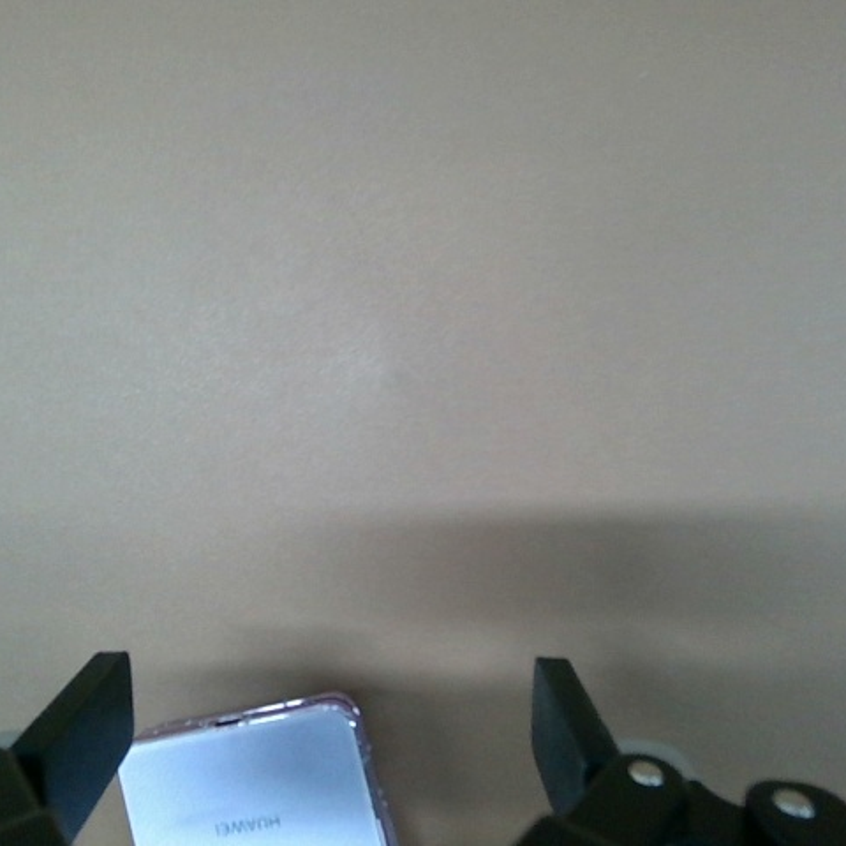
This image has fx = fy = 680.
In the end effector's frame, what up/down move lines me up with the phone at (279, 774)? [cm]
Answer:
down 4.7
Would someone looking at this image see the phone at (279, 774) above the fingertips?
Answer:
no
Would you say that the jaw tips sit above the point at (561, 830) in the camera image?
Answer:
yes
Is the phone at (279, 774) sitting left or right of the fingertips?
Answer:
left
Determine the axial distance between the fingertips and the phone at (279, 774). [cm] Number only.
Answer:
3.0
